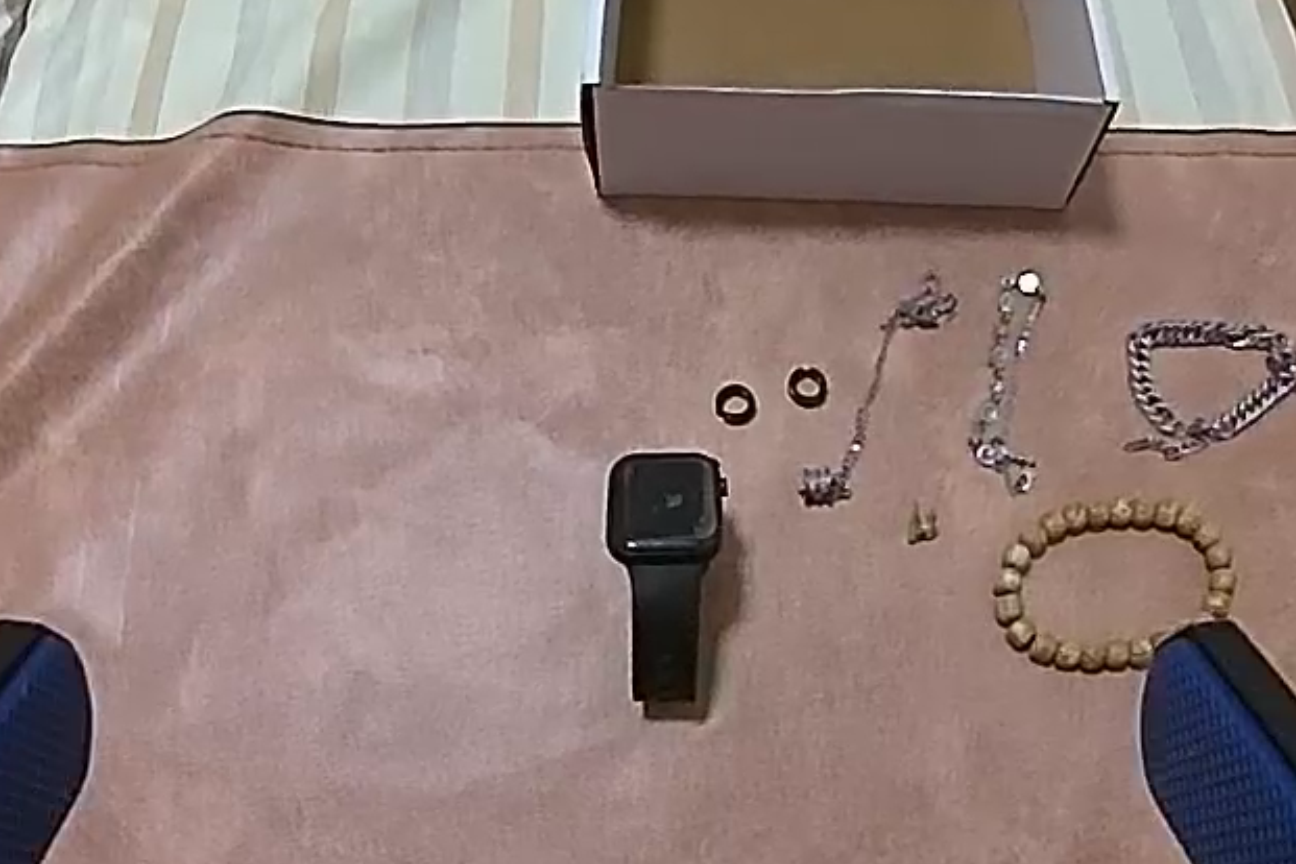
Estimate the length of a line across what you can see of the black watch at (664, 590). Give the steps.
Real size: about 8.2 cm
Edges: (664, 451), (664, 716)
Size in the image = 716 - 451 = 265 px
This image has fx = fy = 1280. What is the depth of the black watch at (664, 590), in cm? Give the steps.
Distance = focal length * real size / size in the image = 1280 * 8.2 / 265 = 39.6 cm
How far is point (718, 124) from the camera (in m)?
0.438
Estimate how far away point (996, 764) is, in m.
0.372
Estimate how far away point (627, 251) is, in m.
0.468
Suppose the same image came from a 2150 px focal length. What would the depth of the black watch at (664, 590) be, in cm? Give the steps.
Distance = focal length * real size / size in the image = 2150 * 8.2 / 265 = 66.5 cm
